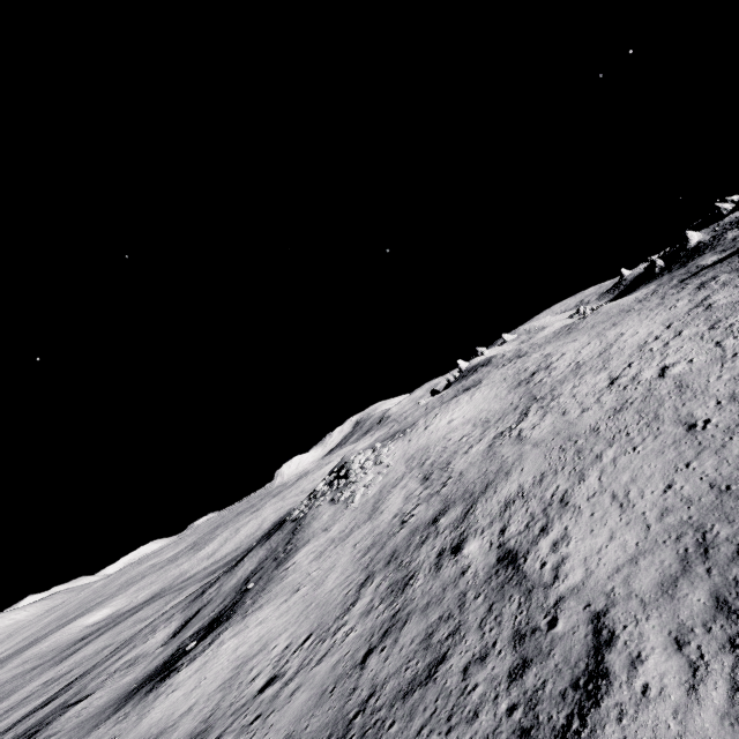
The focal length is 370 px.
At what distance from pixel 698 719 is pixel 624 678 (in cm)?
152

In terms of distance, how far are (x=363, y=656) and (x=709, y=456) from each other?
1504 centimetres

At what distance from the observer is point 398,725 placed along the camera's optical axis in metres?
10.6

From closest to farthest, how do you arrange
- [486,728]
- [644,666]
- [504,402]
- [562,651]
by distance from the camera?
[644,666] → [486,728] → [562,651] → [504,402]

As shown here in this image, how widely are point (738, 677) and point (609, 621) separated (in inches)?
114

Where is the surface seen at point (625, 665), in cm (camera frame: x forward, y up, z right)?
(865, -693, 599)

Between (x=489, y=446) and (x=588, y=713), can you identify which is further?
(x=489, y=446)

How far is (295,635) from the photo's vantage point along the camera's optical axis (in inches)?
744

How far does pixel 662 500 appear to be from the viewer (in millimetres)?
12961

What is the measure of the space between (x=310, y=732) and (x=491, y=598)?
7.49 m

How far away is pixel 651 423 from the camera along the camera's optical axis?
1761 centimetres

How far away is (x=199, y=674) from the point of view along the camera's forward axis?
2023 centimetres

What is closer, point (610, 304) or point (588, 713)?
point (588, 713)

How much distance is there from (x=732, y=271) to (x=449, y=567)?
34.4 metres

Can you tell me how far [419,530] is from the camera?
21516 mm

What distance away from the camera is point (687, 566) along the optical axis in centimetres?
1014

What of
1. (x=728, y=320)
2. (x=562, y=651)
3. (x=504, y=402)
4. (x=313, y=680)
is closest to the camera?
(x=562, y=651)

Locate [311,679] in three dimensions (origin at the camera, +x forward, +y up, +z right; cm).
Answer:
(1488, -1249, -235)

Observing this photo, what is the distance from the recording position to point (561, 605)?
11.4 metres

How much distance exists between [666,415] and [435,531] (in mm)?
12719

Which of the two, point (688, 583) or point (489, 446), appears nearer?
point (688, 583)

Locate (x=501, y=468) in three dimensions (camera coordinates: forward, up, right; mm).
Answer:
(22594, -6037, 8084)

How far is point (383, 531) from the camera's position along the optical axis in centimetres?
2433
